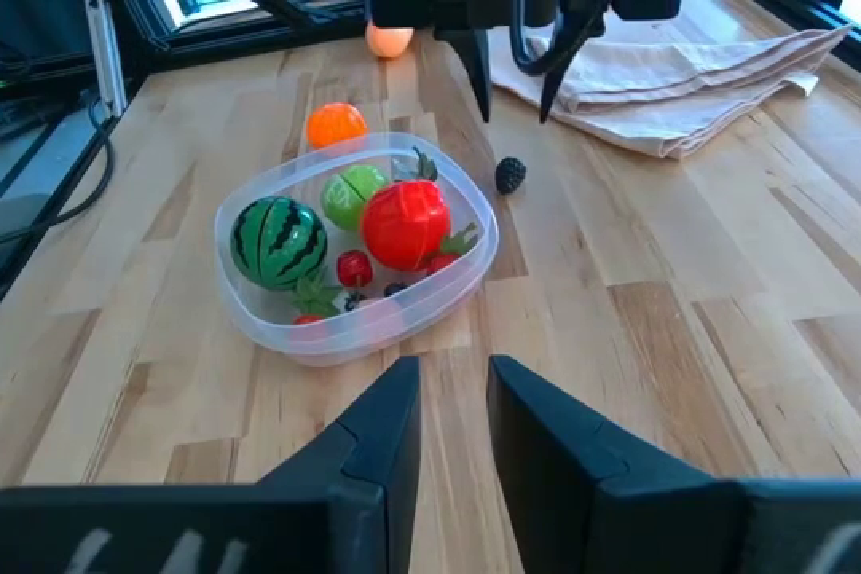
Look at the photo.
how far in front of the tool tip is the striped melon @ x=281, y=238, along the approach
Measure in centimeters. 19.9 centimeters
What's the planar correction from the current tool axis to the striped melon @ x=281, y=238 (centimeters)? left by 8.8 centimeters; down by 2.2 centimeters
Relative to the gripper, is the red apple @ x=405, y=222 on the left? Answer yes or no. yes
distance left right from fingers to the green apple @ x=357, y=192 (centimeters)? left by 4.7 centimeters
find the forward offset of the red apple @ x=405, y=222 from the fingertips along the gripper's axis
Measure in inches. 8.0 inches
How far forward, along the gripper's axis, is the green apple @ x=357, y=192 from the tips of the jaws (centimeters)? 24.1 centimeters
